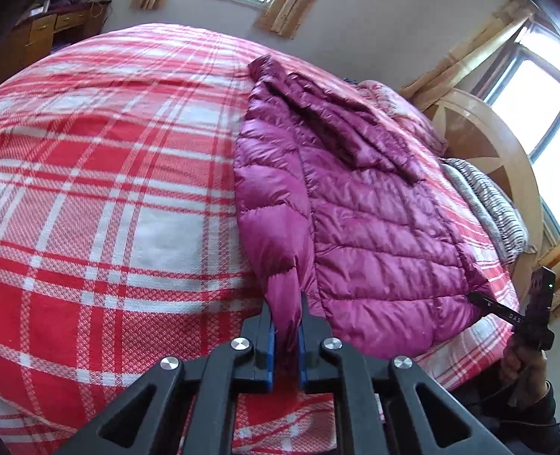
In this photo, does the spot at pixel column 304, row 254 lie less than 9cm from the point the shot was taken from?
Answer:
No.
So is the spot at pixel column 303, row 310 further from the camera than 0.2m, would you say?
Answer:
No.
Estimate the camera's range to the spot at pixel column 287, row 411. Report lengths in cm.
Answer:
9.8cm.
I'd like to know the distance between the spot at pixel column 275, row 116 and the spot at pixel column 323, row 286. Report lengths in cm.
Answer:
18.1cm.
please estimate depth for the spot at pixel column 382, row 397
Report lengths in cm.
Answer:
5.9cm.
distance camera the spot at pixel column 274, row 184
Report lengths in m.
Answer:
0.149m.
